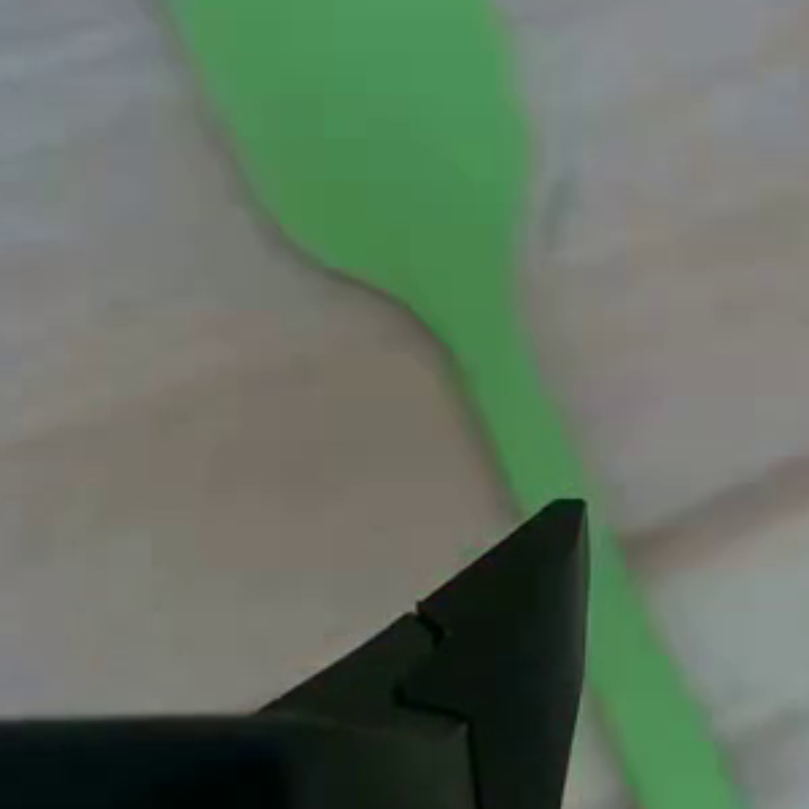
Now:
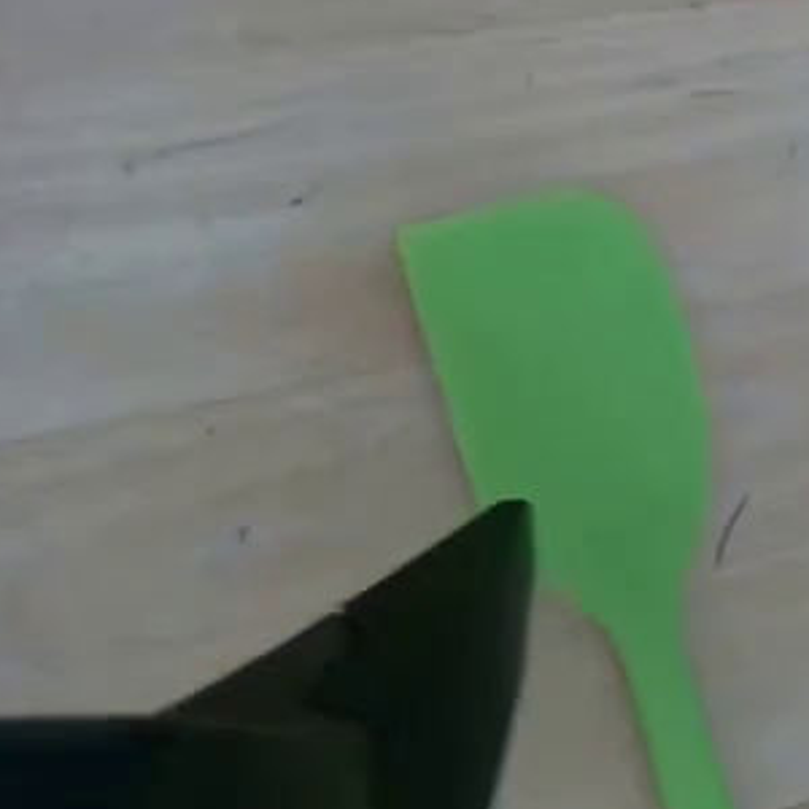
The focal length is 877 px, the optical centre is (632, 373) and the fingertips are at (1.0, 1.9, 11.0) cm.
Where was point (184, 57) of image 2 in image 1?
out of view
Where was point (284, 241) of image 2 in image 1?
out of view
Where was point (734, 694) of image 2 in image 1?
[582, 391]
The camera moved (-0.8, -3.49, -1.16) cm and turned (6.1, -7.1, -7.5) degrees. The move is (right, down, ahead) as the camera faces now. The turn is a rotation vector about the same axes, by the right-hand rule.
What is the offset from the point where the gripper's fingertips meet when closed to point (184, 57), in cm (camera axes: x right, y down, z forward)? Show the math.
Match in image 1: out of view, so can't triangulate
Depth ~ 10.8 cm
Right of the camera = (x - centre x) * depth / focal length = (184 - 632) * 10.8 / 877 = -5.5 cm
Down from the camera = (y - centre y) * depth / focal length = (57 - 373) * 10.8 / 877 = -3.9 cm
From the fingertips = (right, down, depth) - fingertips = (-5.5, -3.9, 10.8) - (1.0, 1.9, 11.0) = (-6.5, -5.8, -0.2) cm
Between the fingers? no
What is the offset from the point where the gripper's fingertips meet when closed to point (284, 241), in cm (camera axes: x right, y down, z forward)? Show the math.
Match in image 1: out of view, so can't triangulate
Depth ~ 11.4 cm
Right of the camera = (x - centre x) * depth / focal length = (284 - 632) * 11.4 / 877 = -4.5 cm
Down from the camera = (y - centre y) * depth / focal length = (241 - 373) * 11.4 / 877 = -1.7 cm
From the fingertips = (right, down, depth) - fingertips = (-4.5, -1.7, 11.4) - (1.0, 1.9, 11.0) = (-5.5, -3.6, 0.4) cm
Between the fingers? no
